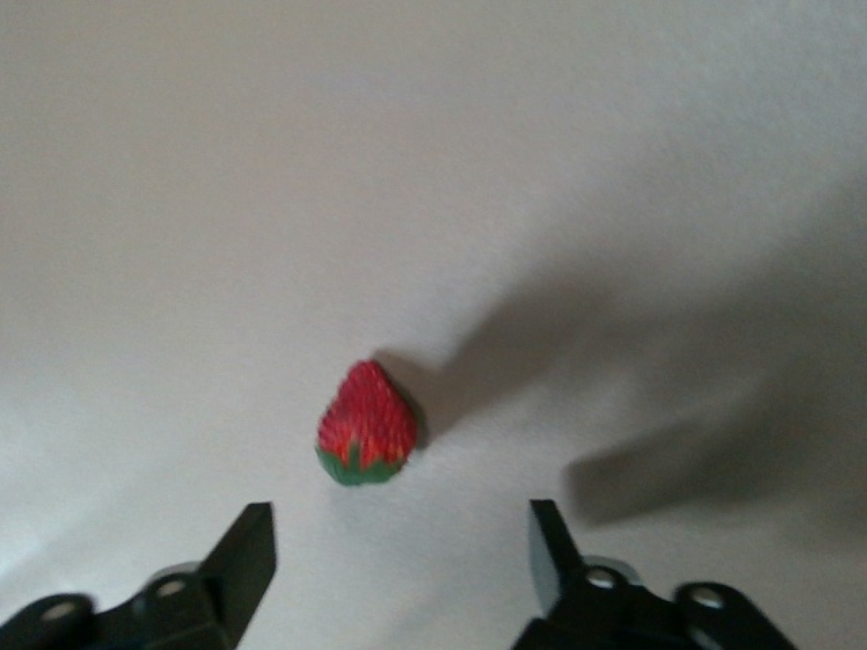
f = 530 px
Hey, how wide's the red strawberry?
29mm
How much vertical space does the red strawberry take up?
24mm
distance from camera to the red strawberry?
163mm
